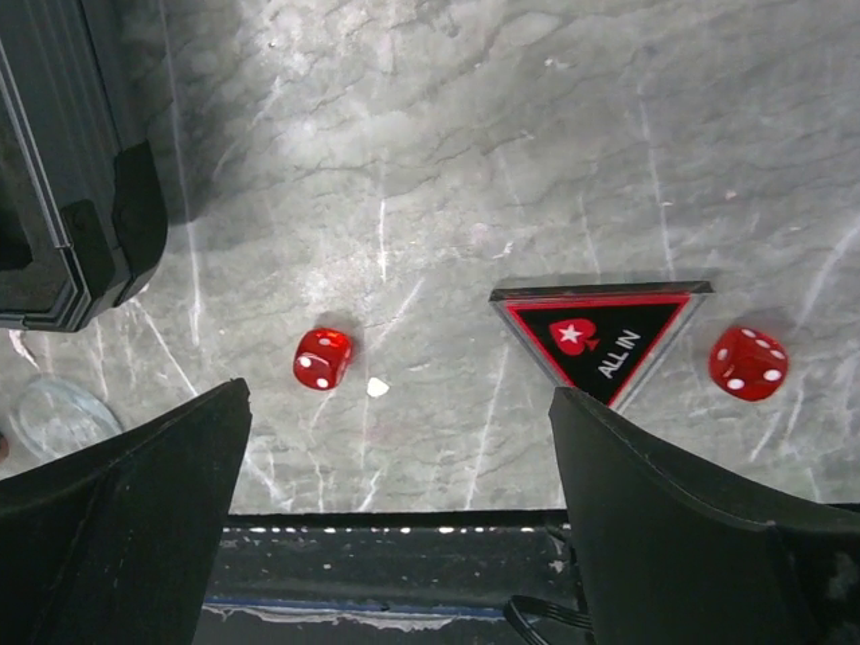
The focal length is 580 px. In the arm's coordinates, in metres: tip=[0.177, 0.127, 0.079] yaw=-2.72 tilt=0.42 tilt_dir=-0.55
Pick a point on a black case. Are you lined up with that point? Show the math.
Black case: at (23, 90)
Spot straight below the gripper: (453, 277)
Gap right in the picture ≈ -0.096 m
Gap up in the picture ≈ 0.069 m
Picture right, in the arm's axes = (cos(yaw), sin(yaw)) = (cos(-2.72), sin(-2.72)) = (-0.912, -0.409)
Picture up, in the arm's axes = (-sin(yaw), cos(yaw)) = (0.409, -0.912)
Move = gap right × picture right + gap up × picture up = -0.096 × (-0.912, -0.409) + 0.069 × (0.409, -0.912) = (0.116, -0.024) m
New position = tip + move = (0.177, 0.127) + (0.116, -0.024) = (0.293, 0.103) m
Distance to move = √(0.116² + (-0.024)²) = 0.118 m
Lined up (within 0.02 m)? 0.118 ≥ 0.02, so no
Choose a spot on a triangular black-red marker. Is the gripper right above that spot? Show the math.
Triangular black-red marker: at (593, 329)
Spot straight below the gripper: (453, 277)
Gap right in the picture ≈ 0.050 m
Gap up in the picture ≈ -0.011 m
Picture right, in the arm's axes = (cos(yaw), sin(yaw)) = (cos(-2.72), sin(-2.72)) = (-0.912, -0.409)
Picture up, in the arm's axes = (-sin(yaw), cos(yaw)) = (0.409, -0.912)
Move = gap right × picture right + gap up × picture up = 0.050 × (-0.912, -0.409) + (-0.011) × (0.409, -0.912) = (-0.050, -0.010) m
New position = tip + move = (0.177, 0.127) + (-0.050, -0.010) = (0.127, 0.117) m
Distance to move = √((-0.050)² + (-0.010)²) = 0.051 m
Lined up (within 0.02 m)? 0.051 ≥ 0.02, so no
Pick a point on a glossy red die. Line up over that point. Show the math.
Glossy red die: at (747, 363)
Spot straight below the gripper: (453, 277)
Gap right in the picture ≈ 0.098 m
Gap up in the picture ≈ -0.013 m
Picture right, in the arm's axes = (cos(yaw), sin(yaw)) = (cos(-2.72), sin(-2.72)) = (-0.912, -0.409)
Picture up, in the arm's axes = (-sin(yaw), cos(yaw)) = (0.409, -0.912)
Move = gap right × picture right + gap up × picture up = 0.098 × (-0.912, -0.409) + (-0.013) × (0.409, -0.912) = (-0.095, -0.028) m
New position = tip + move = (0.177, 0.127) + (-0.095, -0.028) = (0.082, 0.099) m
Distance to move = √((-0.095)² + (-0.028)²) = 0.099 m
Lined up before moving (within 0.02 m)? 0.099 ≥ 0.02, so no
